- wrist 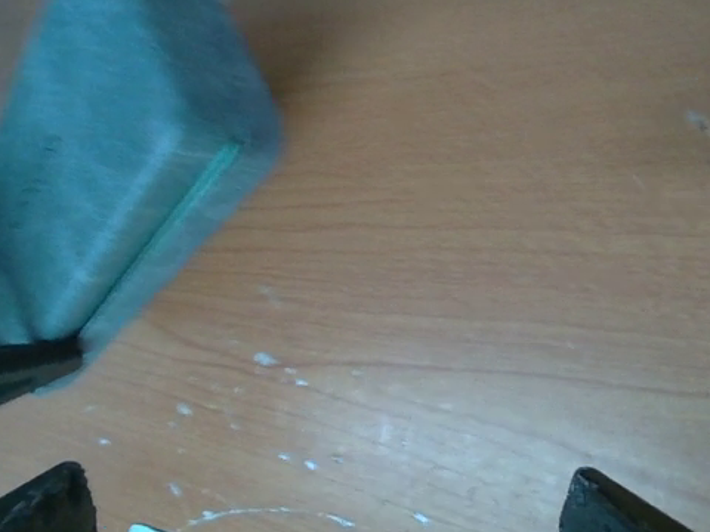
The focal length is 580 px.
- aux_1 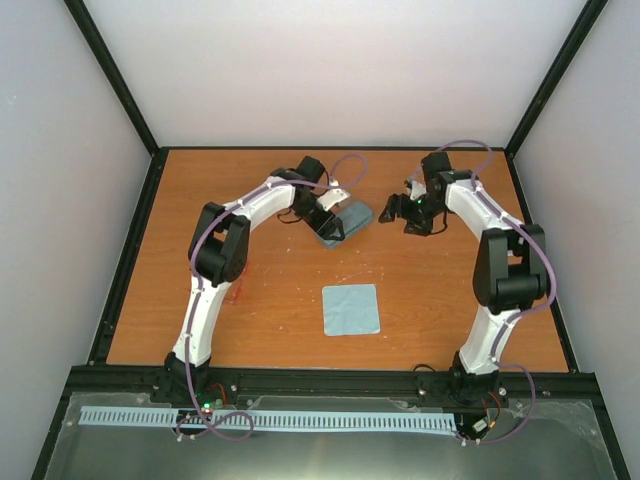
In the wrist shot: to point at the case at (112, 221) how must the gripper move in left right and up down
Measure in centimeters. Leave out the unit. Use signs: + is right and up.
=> (-5.4, 2.1)
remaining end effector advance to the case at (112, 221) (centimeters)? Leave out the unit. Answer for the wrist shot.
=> 6.7
